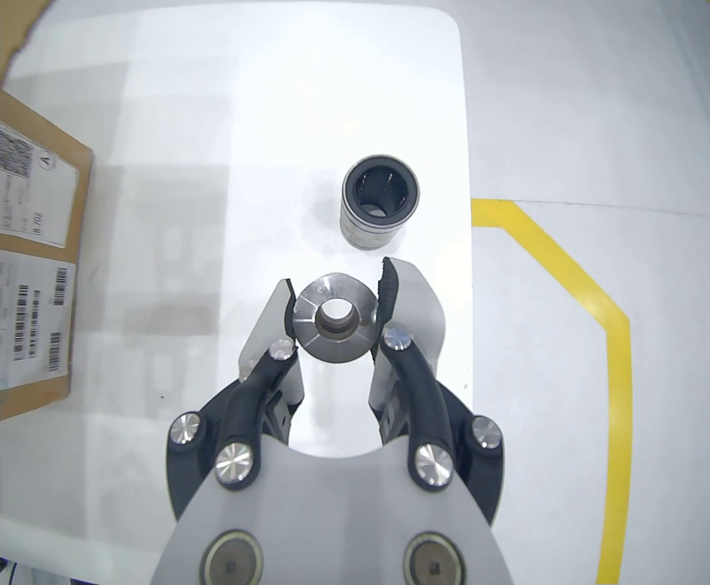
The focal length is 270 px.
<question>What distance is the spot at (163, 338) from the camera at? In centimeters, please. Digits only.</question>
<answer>23.1</answer>
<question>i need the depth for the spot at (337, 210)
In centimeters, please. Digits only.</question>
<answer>24.2</answer>
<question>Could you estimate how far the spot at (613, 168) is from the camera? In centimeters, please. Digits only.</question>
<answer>89.0</answer>
